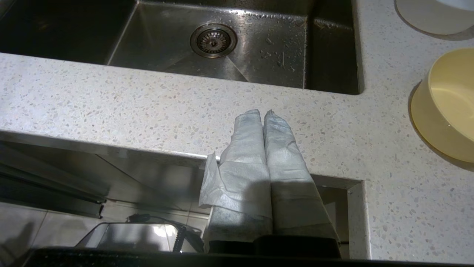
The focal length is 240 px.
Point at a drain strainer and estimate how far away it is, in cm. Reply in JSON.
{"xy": [213, 41], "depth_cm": 63.7}
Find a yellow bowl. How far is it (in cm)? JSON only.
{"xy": [445, 93], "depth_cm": 28.5}
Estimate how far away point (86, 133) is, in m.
0.254
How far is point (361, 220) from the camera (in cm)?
22.3
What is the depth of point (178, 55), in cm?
61.4
